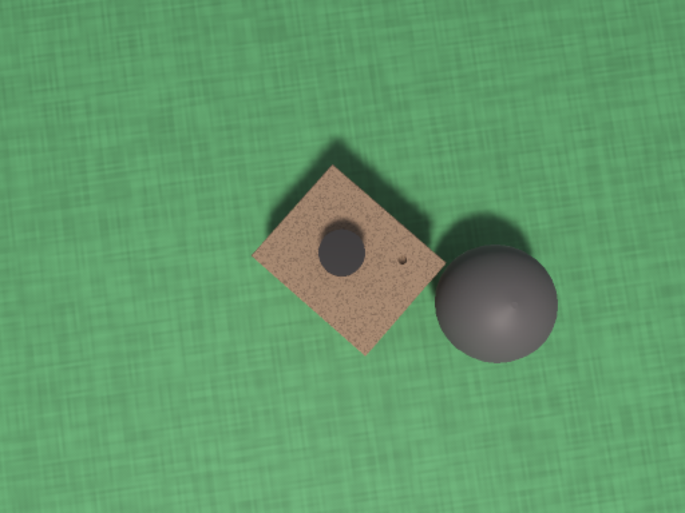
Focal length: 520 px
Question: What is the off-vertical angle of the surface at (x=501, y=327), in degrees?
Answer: 66

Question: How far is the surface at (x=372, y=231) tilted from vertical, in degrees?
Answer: 90

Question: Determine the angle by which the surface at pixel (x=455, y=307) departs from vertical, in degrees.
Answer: 35

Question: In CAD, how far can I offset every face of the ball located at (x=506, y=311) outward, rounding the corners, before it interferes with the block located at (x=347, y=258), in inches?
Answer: 0.2

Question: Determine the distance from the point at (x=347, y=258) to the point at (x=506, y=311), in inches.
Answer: 3.3

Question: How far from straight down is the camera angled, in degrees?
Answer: 4

